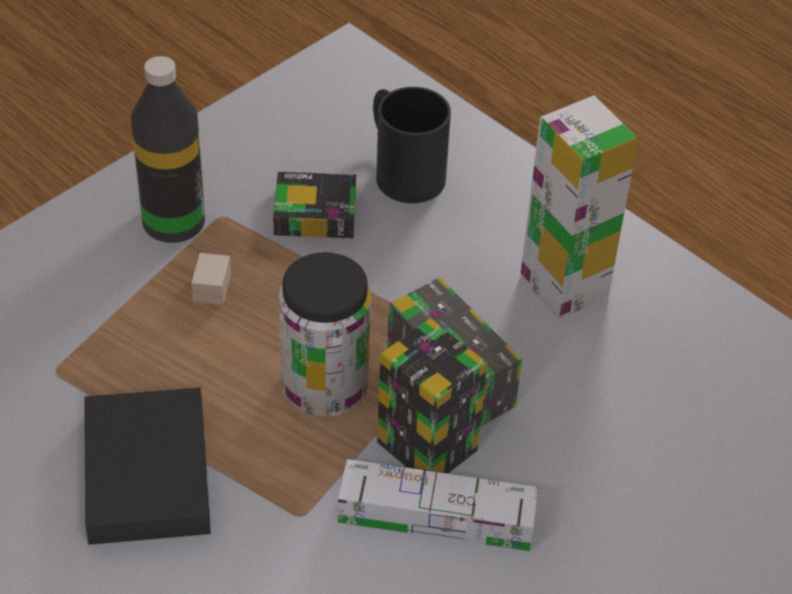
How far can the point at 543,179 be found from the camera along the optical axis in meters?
1.684

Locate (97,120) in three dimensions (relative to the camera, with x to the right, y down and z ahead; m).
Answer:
(-0.531, -0.314, 3.036)

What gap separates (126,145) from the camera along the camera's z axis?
9.829 ft

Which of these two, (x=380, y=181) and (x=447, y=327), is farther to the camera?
(x=380, y=181)

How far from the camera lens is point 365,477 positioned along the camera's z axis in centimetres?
157.8

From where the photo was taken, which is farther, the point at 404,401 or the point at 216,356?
the point at 216,356

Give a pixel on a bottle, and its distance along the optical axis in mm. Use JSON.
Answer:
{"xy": [168, 156], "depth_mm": 1733}

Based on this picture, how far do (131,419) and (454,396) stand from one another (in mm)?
315

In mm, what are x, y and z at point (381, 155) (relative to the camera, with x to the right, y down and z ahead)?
(-15, -153, 1852)

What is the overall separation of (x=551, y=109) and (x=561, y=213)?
4.745 feet

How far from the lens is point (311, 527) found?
1586mm

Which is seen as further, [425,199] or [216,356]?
[425,199]

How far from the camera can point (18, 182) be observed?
2.923m

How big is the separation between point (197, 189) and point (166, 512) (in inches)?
15.35

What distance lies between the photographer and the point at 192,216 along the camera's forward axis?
1810mm

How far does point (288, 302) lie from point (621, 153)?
1.142 ft

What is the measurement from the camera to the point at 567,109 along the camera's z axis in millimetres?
1651

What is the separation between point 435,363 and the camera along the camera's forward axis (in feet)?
5.082
